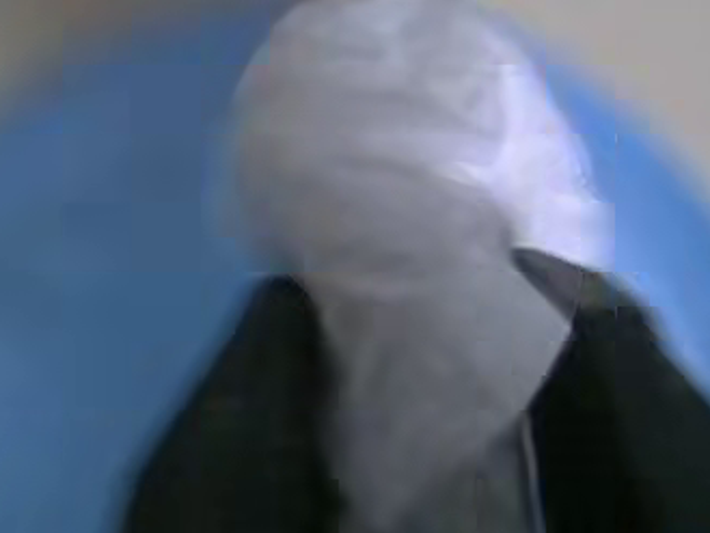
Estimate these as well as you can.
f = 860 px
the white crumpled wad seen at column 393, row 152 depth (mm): 86
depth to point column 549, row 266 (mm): 78
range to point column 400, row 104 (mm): 90
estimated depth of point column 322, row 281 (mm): 80
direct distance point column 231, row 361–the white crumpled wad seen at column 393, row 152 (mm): 29
